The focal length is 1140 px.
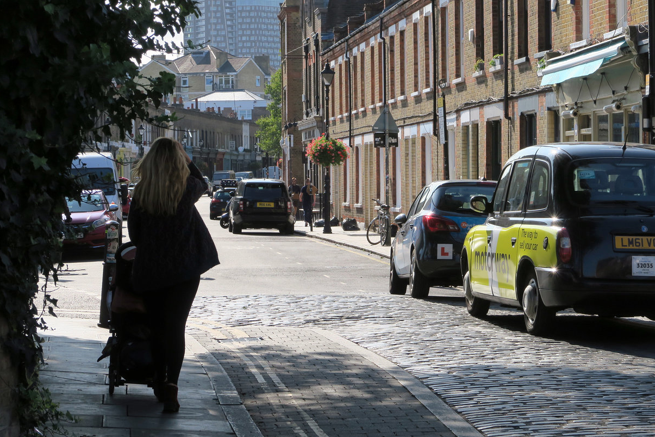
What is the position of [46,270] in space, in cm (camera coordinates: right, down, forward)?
(-141, 26, 572)

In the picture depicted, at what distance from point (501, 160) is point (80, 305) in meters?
15.8

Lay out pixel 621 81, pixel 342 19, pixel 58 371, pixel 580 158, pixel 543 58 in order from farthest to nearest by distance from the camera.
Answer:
pixel 342 19
pixel 543 58
pixel 621 81
pixel 580 158
pixel 58 371

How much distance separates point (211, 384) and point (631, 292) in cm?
417

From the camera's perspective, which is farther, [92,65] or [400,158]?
[400,158]

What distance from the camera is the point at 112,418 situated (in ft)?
23.2

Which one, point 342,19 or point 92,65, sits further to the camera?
point 342,19

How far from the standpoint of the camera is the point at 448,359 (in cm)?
985

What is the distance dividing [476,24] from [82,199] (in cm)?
2538

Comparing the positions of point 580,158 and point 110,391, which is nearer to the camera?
point 110,391

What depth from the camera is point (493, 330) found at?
1207 centimetres

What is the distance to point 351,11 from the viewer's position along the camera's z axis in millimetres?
64458

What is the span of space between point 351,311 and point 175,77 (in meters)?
9.36

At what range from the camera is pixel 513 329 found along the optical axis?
40.0 feet

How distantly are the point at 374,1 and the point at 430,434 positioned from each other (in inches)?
2346

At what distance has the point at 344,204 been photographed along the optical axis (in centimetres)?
5022

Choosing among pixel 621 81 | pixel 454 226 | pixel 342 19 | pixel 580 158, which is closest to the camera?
pixel 580 158

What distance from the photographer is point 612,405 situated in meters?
7.57

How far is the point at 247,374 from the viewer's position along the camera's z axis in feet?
30.5

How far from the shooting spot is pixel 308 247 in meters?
30.7

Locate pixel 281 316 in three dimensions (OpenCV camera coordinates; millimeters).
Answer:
(-556, 1177, 13762)

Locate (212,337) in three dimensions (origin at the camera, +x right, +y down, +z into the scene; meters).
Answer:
(-1.19, 1.23, 11.80)

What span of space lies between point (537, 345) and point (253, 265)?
1298 centimetres
